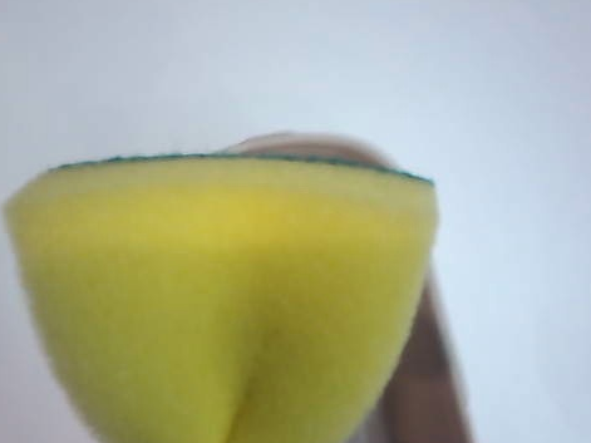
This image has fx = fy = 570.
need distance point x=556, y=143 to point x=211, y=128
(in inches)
~7.2 in

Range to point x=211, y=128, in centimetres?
That's 30.9 cm.

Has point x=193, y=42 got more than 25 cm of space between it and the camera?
Yes.

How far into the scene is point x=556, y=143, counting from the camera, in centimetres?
I'd estimate 30.5 cm.

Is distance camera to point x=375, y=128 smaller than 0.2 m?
No.

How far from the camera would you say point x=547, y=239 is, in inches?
Maybe 11.3 in.

